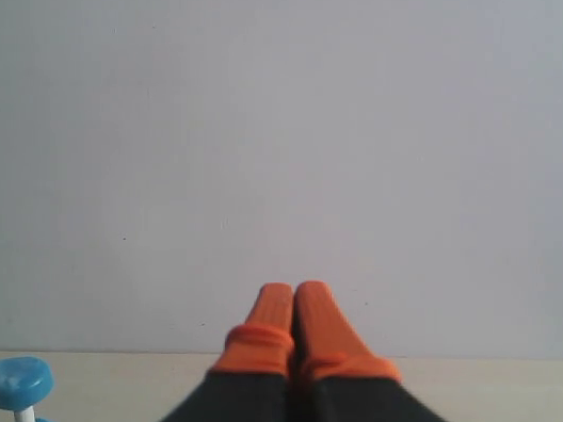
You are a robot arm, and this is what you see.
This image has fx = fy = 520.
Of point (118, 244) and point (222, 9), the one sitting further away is point (118, 244).
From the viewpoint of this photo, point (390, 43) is 22 in away.
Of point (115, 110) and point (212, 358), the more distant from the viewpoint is point (212, 358).
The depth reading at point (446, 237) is 25 in.
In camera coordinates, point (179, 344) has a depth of 28 in.
